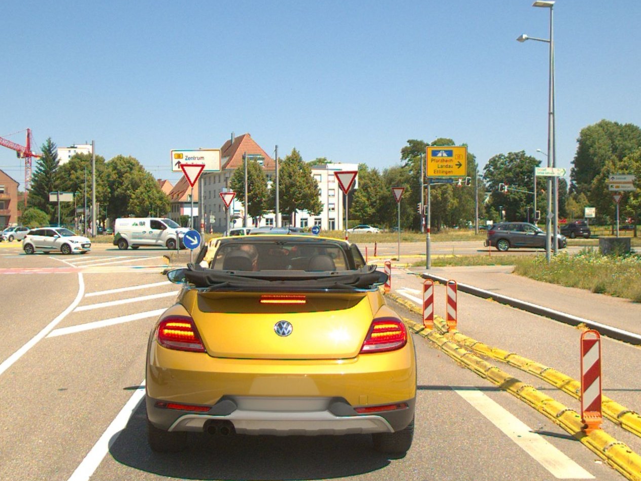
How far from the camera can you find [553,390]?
26.2 ft

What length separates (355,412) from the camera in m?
4.90

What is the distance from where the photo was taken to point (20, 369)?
8.98m

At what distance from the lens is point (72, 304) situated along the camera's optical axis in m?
16.8

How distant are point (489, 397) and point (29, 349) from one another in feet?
19.6

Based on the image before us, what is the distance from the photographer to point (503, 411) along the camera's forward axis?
7098mm

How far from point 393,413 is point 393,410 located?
0.02 meters

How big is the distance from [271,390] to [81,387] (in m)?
3.78

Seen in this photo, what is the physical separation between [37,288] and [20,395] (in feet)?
49.3

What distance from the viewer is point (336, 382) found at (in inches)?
189

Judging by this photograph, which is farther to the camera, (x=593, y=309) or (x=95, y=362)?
(x=593, y=309)

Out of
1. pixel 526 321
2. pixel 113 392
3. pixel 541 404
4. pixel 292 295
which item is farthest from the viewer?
pixel 526 321

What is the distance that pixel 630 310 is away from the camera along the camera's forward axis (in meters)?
14.4

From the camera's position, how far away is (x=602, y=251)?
2970 cm

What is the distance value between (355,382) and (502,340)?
718 cm

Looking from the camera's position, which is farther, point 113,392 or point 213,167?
point 213,167

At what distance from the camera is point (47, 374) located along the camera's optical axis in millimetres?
8587

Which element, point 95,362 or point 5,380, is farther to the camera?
point 95,362

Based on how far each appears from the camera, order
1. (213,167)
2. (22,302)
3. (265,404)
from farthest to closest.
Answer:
(213,167), (22,302), (265,404)

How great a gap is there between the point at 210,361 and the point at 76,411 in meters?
2.40

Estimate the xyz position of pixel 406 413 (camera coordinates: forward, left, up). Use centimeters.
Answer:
(498, -51, -99)

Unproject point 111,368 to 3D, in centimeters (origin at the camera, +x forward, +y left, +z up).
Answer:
(888, 228, -133)

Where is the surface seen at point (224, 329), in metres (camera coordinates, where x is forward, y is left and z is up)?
(4.97, 0.59, -0.52)
